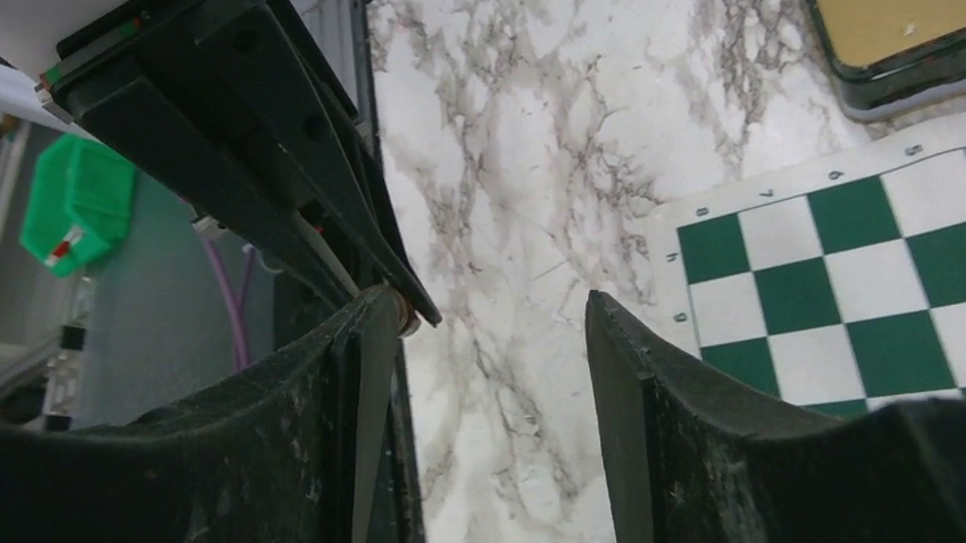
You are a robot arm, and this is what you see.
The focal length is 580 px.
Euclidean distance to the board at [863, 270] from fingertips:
24 cm
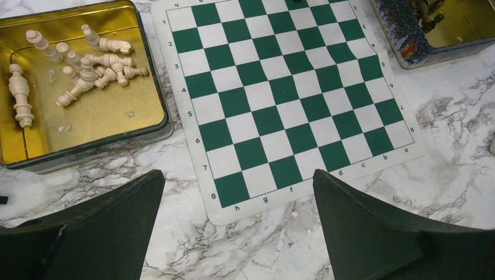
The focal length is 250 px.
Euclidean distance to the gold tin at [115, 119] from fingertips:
24 cm
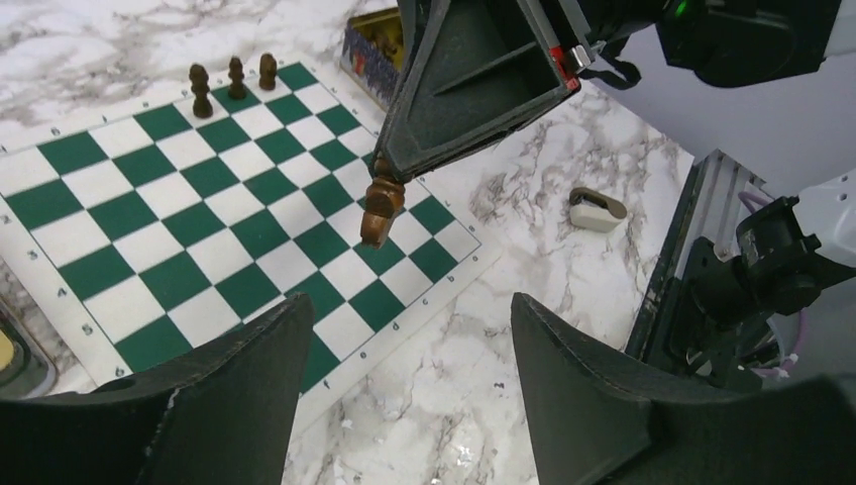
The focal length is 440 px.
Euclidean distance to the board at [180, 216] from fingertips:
29 cm
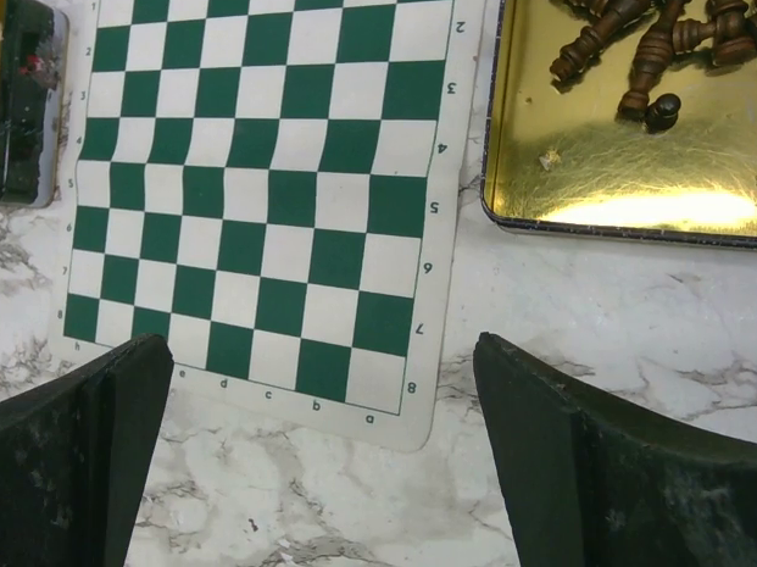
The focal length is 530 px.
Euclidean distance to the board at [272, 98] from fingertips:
27 cm
